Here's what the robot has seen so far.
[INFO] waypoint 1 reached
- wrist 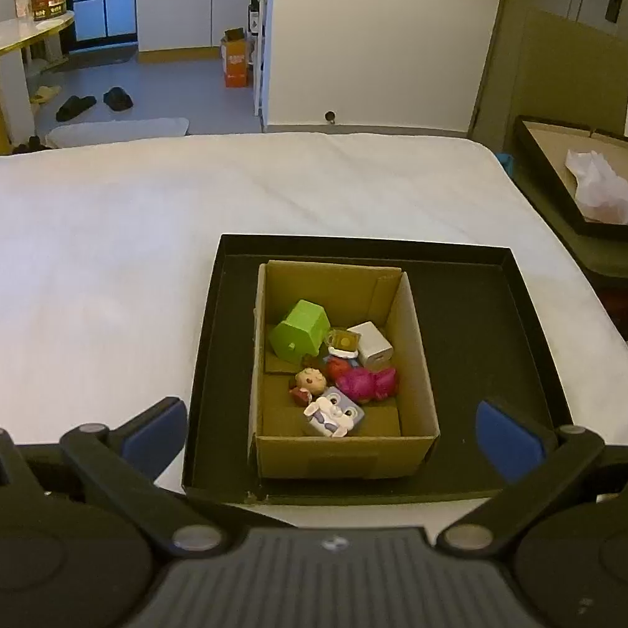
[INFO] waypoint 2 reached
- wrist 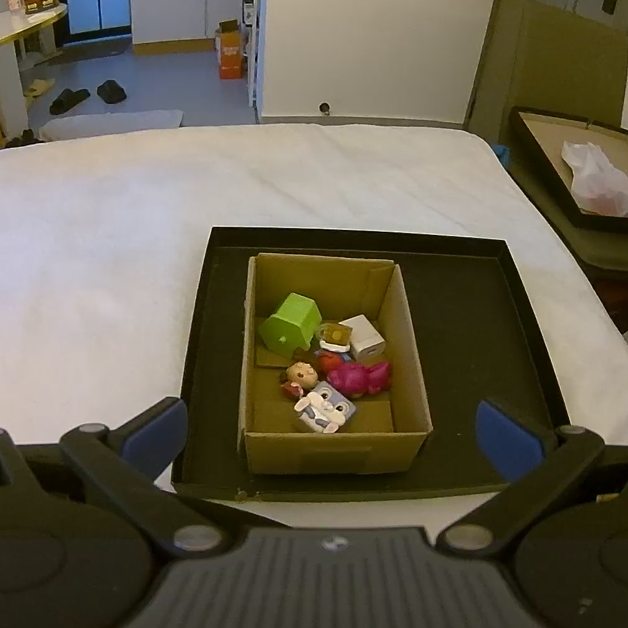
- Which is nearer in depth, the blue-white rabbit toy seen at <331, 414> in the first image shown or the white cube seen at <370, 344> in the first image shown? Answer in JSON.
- {"result": "blue-white rabbit toy"}
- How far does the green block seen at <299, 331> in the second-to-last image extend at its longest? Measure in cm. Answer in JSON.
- {"result_cm": 7.2}
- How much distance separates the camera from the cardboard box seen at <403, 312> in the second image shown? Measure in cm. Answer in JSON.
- {"result_cm": 45.0}
